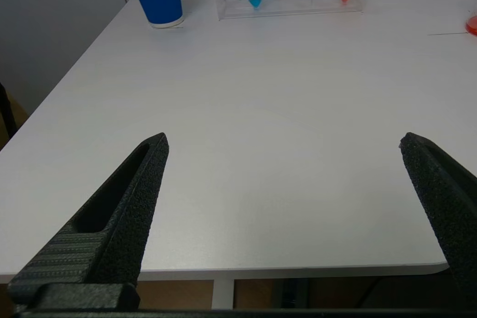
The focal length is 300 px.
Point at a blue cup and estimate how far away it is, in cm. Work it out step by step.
Position in the image: (160, 2)
Opposite edges: (142, 8), (181, 4)
Span in pixels = sqrt((181 - 142)^2 + (8 - 4)^2) = 39 px
Physical span ≈ 6.1 cm
Depth = focal length * physical span / span in pixels = 300 * 6.1 / 39 = 46.9 cm
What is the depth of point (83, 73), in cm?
40.9
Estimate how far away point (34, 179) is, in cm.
27.8
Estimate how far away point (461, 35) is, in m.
0.41
